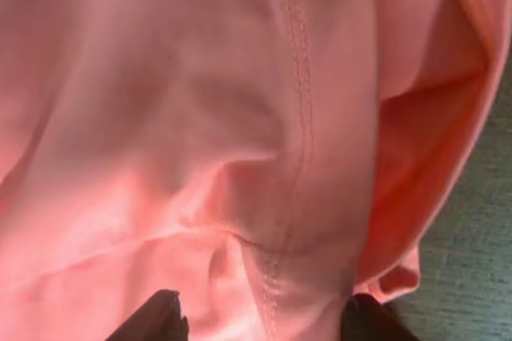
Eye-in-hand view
Distance of the pink cloth at column 141, row 68 from the lens (millimeters)? Tell me briefly. Somewhere near 116 millimetres.
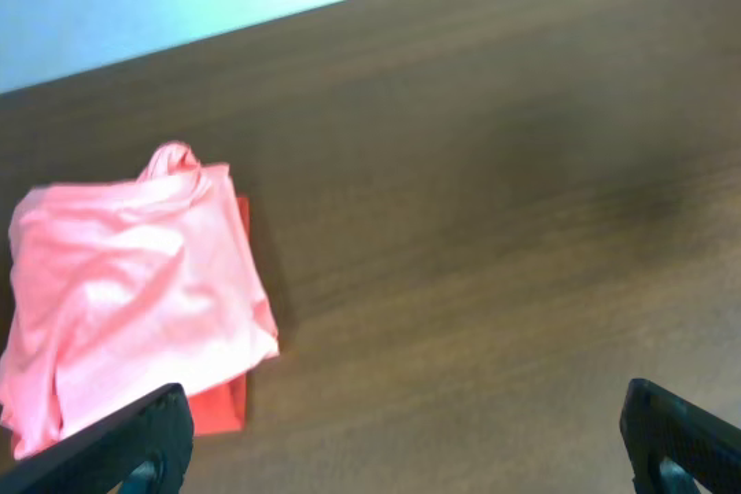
Distance of the pink cloth at column 144, row 314 from the lens (millimeters)? Tell me briefly. Somewhere near 329 millimetres.
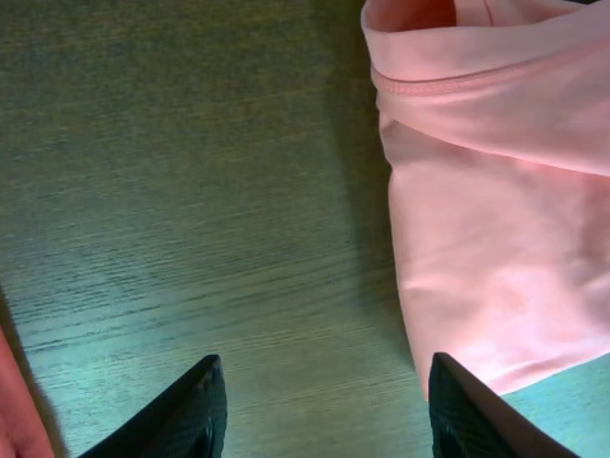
Distance of the pink cloth at column 555, row 102 from the lens (millimeters)? Tell me briefly. Somewhere near 170 millimetres.
